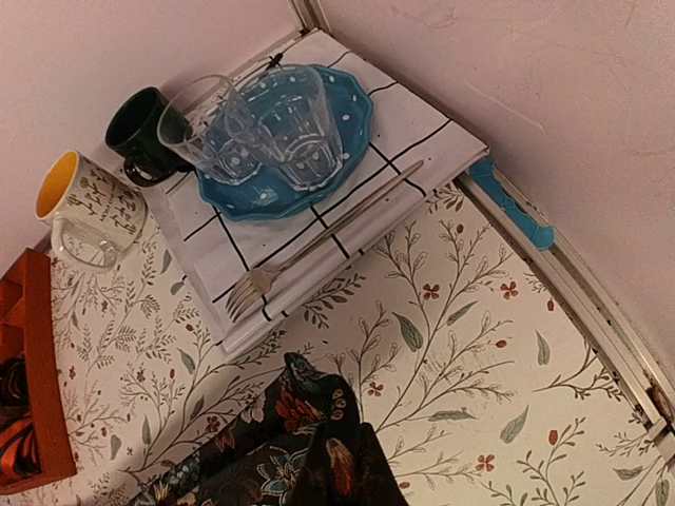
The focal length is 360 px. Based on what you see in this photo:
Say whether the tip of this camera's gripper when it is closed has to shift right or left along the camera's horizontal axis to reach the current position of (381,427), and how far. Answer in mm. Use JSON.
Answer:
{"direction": "right", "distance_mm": 30}

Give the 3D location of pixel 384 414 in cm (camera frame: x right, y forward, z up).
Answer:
(3.4, 25.1, -12.4)

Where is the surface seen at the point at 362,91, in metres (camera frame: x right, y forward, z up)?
(0.023, 0.336, 0.160)

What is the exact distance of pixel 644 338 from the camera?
205 mm

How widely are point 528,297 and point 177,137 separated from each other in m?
0.391

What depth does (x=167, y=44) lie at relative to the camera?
38.8cm

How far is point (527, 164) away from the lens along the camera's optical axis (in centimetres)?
28.4

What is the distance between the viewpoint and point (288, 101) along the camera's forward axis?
346 millimetres

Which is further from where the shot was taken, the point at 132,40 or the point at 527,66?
the point at 132,40

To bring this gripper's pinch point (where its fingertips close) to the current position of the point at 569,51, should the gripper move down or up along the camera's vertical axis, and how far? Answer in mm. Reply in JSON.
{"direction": "up", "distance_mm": 169}

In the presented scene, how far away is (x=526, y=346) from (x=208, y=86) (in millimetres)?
509

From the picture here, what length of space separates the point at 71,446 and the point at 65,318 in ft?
0.573

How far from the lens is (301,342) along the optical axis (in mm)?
290

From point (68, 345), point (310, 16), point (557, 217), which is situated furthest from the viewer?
point (310, 16)

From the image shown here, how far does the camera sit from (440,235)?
0.287 m

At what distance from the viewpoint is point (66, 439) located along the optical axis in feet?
1.063

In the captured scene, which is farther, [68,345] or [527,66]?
[68,345]

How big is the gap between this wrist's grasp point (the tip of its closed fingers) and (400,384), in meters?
0.175

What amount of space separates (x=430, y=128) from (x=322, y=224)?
0.139 m

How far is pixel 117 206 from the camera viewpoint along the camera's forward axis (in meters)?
0.350

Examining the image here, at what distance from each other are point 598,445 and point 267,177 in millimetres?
374

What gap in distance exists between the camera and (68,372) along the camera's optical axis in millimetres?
361

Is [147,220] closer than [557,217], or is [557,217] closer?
[557,217]

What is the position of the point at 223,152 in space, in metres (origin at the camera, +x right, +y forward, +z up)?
(-0.121, 0.353, 0.102)

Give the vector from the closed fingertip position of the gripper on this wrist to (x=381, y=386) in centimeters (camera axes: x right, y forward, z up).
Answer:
(3.1, 16.6, -5.1)

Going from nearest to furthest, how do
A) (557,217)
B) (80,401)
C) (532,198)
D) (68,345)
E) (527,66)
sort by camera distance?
(527,66) → (557,217) → (532,198) → (80,401) → (68,345)

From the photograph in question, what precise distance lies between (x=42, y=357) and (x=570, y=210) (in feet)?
2.065
